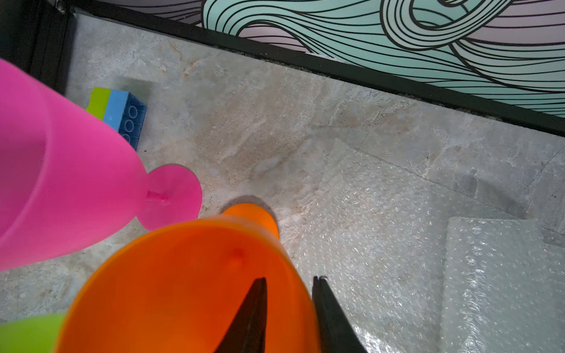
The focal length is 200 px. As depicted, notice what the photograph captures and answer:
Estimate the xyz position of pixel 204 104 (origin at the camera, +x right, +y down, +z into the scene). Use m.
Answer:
(-0.096, -0.083, 0.251)

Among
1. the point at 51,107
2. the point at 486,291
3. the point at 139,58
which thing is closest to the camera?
the point at 51,107

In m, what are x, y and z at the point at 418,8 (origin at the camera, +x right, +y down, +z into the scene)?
(0.140, -0.162, 0.207)

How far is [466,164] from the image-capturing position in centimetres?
25.5

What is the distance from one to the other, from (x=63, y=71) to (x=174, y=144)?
0.161 m

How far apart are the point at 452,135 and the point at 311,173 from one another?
19.1 cm

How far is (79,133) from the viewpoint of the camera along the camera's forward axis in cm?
9.2

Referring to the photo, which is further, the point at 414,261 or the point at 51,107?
the point at 414,261

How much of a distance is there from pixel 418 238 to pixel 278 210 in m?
0.165

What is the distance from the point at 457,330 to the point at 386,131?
8.30 inches

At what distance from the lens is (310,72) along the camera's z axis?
276 millimetres

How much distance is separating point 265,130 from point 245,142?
28 mm

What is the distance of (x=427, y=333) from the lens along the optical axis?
22.1cm

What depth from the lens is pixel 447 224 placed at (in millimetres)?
241

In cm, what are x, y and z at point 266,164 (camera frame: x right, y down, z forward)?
(-1.9, -1.4, 24.3)

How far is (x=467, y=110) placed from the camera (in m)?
0.283

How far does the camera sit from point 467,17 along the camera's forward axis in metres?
0.204

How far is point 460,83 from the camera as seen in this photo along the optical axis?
0.273 metres

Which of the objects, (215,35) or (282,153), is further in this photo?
(215,35)

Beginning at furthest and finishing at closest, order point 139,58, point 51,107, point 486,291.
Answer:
point 139,58, point 486,291, point 51,107

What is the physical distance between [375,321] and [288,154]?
0.196 meters

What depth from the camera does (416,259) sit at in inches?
9.16

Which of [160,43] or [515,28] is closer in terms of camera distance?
[515,28]
